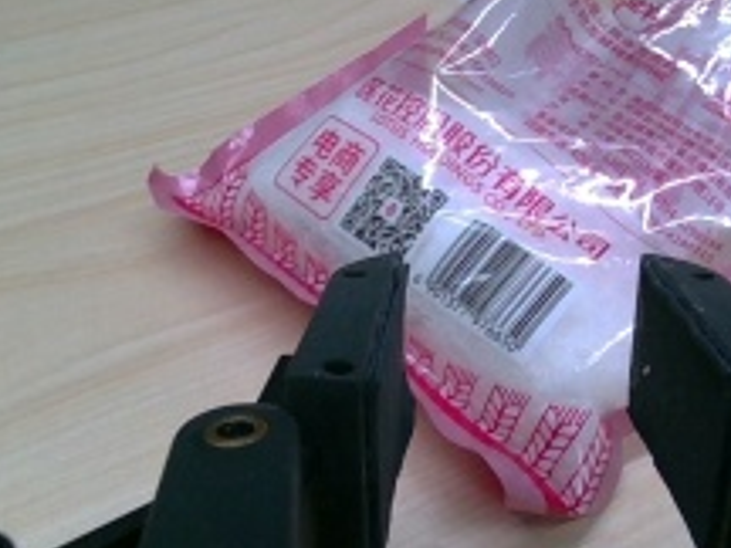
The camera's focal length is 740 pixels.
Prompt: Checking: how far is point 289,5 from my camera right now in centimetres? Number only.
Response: 32.5

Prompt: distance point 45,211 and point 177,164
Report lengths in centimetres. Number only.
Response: 4.2

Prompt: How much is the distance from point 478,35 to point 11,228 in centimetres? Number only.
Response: 15.2

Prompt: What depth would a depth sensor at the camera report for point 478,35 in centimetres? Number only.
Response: 20.1

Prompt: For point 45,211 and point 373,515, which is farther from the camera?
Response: point 45,211

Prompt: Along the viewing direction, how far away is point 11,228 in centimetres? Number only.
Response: 24.2

